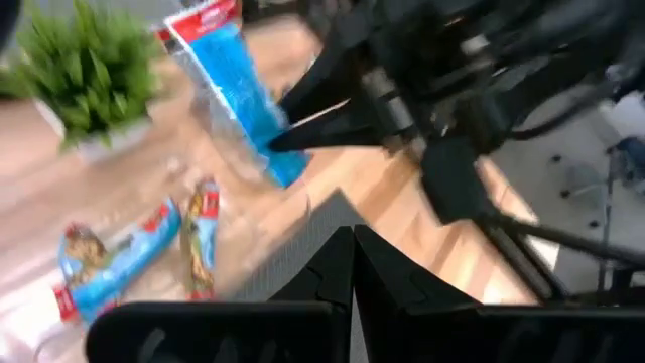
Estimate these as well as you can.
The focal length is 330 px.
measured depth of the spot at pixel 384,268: 7.4 cm
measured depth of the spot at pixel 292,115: 20.8 cm
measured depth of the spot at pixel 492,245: 60.6 cm
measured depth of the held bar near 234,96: 16.6 cm
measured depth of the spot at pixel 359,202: 48.8 cm
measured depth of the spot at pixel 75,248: 27.8 cm
